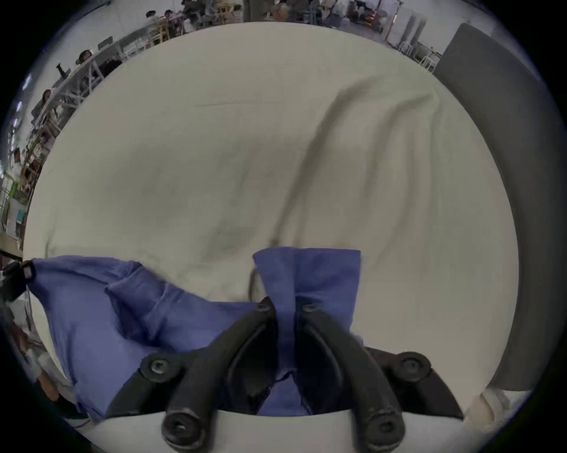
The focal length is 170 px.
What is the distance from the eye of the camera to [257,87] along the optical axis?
0.546ft

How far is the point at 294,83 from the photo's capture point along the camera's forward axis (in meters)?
0.171

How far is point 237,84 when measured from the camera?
0.546ft
